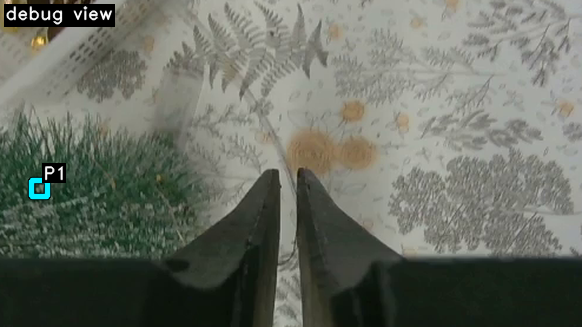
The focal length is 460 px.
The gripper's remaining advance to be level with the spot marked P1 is 38 mm.
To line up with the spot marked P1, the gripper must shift left.
